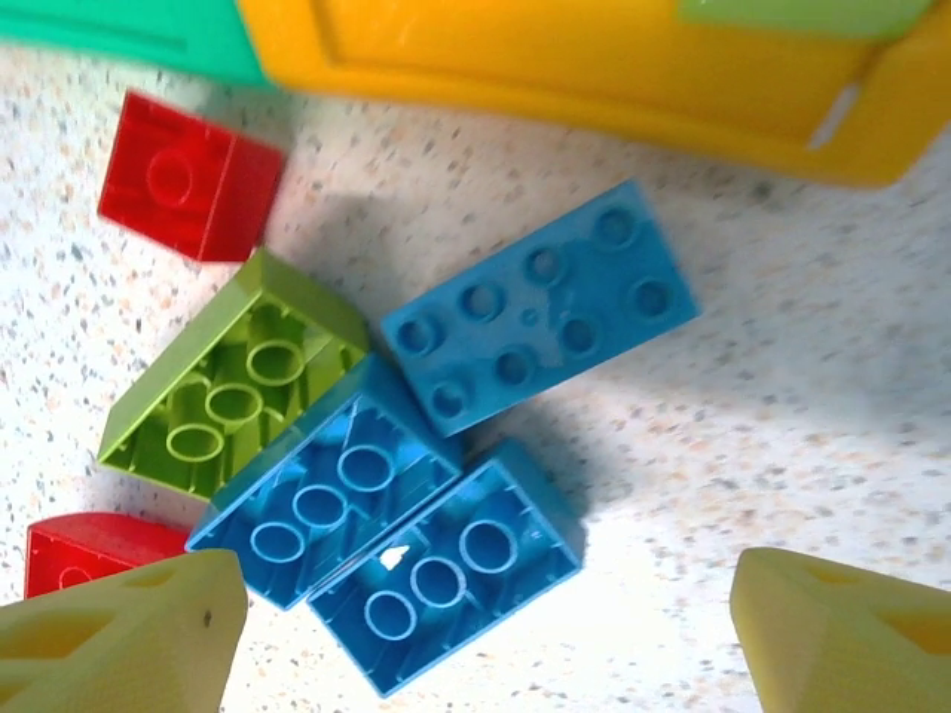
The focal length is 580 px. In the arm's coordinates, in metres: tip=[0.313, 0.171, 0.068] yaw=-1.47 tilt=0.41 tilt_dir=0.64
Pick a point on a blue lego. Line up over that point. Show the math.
Blue lego: pixel (500, 538)
Spot straight below the gripper: (522, 499)
Gap right in the image ≈ -0.006 m
Gap up in the image ≈ -0.010 m
Image right, in the arm's axes = (cos(yaw), sin(yaw)) = (cos(-1.47), sin(-1.47)) = (0.101, -0.995)
Image up, in the arm's axes = (-sin(yaw), cos(yaw)) = (0.995, 0.101)
Move = gap right × image right + gap up × image up = -0.006 × (0.101, -0.995) + (-0.010) × (0.995, 0.101) = (-0.011, 0.005) m
New position = tip + move = (0.313, 0.171) + (-0.011, 0.005) = (0.302, 0.176) m
Distance to move = √((-0.011)² + 0.005²) = 0.012 m
Lined up before the move (within 0.02 m)? 0.012 < 0.02, so yes
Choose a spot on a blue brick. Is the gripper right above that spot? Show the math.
Blue brick: pixel (361, 461)
Spot straight below the gripper: (522, 499)
Gap right in the image ≈ -0.039 m
Gap up in the image ≈ 0.007 m
Image right, in the arm's axes = (cos(yaw), sin(yaw)) = (cos(-1.47), sin(-1.47)) = (0.101, -0.995)
Image up, in the arm's axes = (-sin(yaw), cos(yaw)) = (0.995, 0.101)
Move = gap right × image right + gap up × image up = -0.039 × (0.101, -0.995) + 0.007 × (0.995, 0.101) = (0.003, 0.040) m
New position = tip + move = (0.313, 0.171) + (0.003, 0.040) = (0.316, 0.211) m
Distance to move = √(0.003² + 0.040²) = 0.040 m
Lined up (within 0.02 m)? 0.040 ≥ 0.02, so no
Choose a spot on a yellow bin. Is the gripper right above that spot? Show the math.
Yellow bin: pixel (847, 112)
Spot straight below the gripper: (522, 499)
Gap right in the image ≈ 0.055 m
Gap up in the image ≈ 0.074 m
Image right, in the arm's axes = (cos(yaw), sin(yaw)) = (cos(-1.47), sin(-1.47)) = (0.101, -0.995)
Image up, in the arm's axes = (-sin(yaw), cos(yaw)) = (0.995, 0.101)
Move = gap right × image right + gap up × image up = 0.055 × (0.101, -0.995) + 0.074 × (0.995, 0.101) = (0.079, -0.047) m
New position = tip + move = (0.313, 0.171) + (0.079, -0.047) = (0.392, 0.124) m
Distance to move = √(0.079² + (-0.047)²) = 0.092 m
Lined up (within 0.02 m)? 0.092 ≥ 0.02, so no
